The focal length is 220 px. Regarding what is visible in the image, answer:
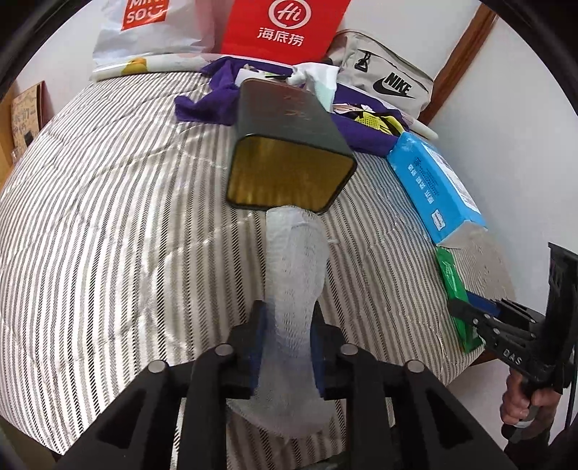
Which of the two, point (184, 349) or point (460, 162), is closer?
point (184, 349)

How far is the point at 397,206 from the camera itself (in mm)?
234

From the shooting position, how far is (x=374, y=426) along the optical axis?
0.042 m

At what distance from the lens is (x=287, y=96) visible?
15.0cm

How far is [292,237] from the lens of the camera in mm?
124

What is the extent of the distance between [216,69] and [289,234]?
343 millimetres

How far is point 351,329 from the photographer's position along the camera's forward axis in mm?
138

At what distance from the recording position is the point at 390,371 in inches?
2.68

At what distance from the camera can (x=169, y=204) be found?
0.459 feet

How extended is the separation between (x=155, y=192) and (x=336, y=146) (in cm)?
13.1

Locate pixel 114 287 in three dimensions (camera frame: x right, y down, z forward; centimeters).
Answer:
(-10.1, 2.1, 10.1)

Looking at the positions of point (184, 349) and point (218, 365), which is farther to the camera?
point (184, 349)

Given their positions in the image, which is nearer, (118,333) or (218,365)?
(218,365)

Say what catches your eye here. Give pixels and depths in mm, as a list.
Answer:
- dark box (289, 152): 120 mm

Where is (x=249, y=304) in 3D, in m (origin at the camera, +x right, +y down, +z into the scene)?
(-0.021, 0.031, 0.126)

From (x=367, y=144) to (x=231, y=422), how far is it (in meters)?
0.318

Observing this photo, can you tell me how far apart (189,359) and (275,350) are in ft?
0.152

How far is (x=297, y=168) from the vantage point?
0.132 meters
